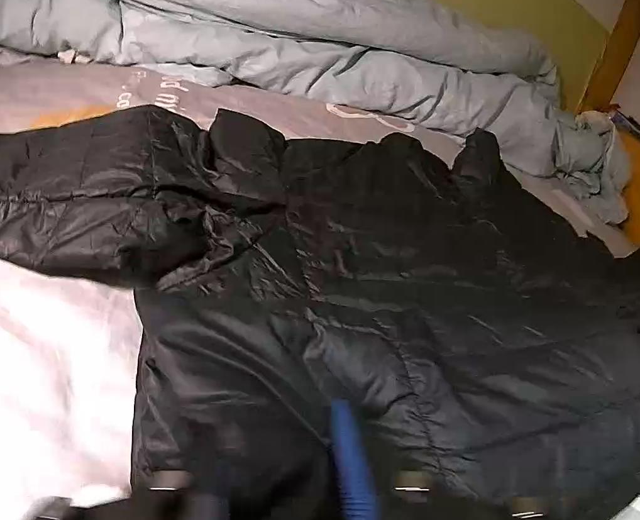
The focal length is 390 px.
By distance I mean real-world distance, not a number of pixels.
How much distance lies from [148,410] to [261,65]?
1.707 feet

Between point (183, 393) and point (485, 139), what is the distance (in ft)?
1.446

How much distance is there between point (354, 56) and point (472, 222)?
37.1 centimetres

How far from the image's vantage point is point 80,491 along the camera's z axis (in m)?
0.102

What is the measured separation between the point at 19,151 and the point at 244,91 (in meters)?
0.359

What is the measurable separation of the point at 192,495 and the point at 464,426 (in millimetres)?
139

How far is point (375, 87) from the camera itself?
0.582m

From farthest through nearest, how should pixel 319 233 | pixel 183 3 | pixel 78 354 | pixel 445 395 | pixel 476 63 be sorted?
pixel 476 63 > pixel 183 3 > pixel 319 233 > pixel 445 395 > pixel 78 354

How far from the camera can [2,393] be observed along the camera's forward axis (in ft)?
0.378

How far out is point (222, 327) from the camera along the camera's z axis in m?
0.168

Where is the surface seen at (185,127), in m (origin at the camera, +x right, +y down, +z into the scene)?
(-0.108, -0.112, 0.294)

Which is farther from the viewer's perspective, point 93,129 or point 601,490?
point 93,129

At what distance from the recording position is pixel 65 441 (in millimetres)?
115

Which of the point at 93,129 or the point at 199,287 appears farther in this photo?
the point at 93,129

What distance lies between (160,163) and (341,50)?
0.441 metres

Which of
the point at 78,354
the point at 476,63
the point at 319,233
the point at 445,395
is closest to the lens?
the point at 78,354

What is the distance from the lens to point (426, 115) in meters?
0.616

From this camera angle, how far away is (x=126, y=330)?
0.548 ft

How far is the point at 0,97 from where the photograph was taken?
0.343 metres

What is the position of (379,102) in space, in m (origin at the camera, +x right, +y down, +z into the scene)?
(0.099, -0.258, 0.594)

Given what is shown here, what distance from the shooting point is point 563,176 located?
854mm

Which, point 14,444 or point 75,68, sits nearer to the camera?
point 14,444

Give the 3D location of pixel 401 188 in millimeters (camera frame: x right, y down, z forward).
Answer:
(76, -67, 354)
